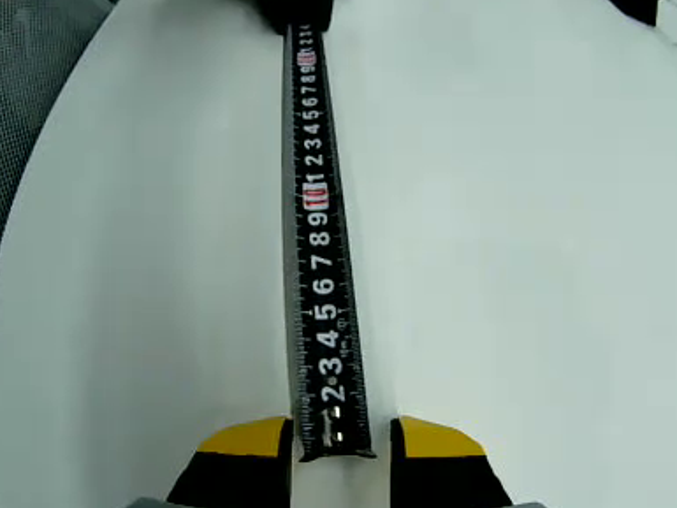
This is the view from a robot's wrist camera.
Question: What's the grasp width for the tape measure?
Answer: 25 millimeters

